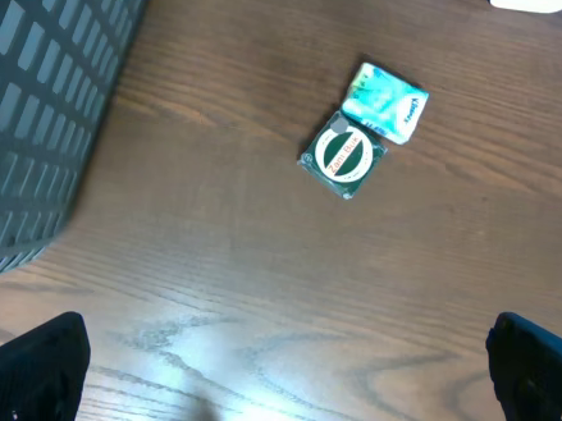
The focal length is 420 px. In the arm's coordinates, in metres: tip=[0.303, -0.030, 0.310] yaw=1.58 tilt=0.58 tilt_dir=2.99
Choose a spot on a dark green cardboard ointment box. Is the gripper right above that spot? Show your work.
Dark green cardboard ointment box: at (342, 156)
Going straight down, the gripper lands at: (249, 260)
Gap right in the picture ≈ 0.087 m
Gap up in the picture ≈ 0.101 m
Picture right, in the arm's axes = (cos(yaw), sin(yaw)) = (cos(1.58), sin(1.58)) = (-0.009, 1.000)
Picture up, in the arm's axes = (-sin(yaw), cos(yaw)) = (-1.000, -0.009)
Move = gap right × picture right + gap up × picture up = 0.087 × (-0.009, 1.000) + 0.101 × (-1.000, -0.009) = (-0.102, 0.086) m
Target = tip + move = (0.303, -0.030) + (-0.102, 0.086) = (0.201, 0.056) m
Distance to move = √((-0.102)² + 0.086²) = 0.133 m
Lined up (within 0.02 m)? 0.133 ≥ 0.02, so no
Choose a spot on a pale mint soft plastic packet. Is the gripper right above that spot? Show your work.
Pale mint soft plastic packet: at (385, 103)
Going straight down, the gripper lands at: (249, 260)
Gap right in the picture ≈ 0.127 m
Gap up in the picture ≈ 0.153 m
Picture right, in the arm's axes = (cos(yaw), sin(yaw)) = (cos(1.58), sin(1.58)) = (-0.009, 1.000)
Picture up, in the arm's axes = (-sin(yaw), cos(yaw)) = (-1.000, -0.009)
Move = gap right × picture right + gap up × picture up = 0.127 × (-0.009, 1.000) + 0.153 × (-1.000, -0.009) = (-0.154, 0.126) m
Target = tip + move = (0.303, -0.030) + (-0.154, 0.126) = (0.149, 0.096) m
Distance to move = √((-0.154)² + 0.126²) = 0.199 m
Lined up (within 0.02 m)? 0.199 ≥ 0.02, so no
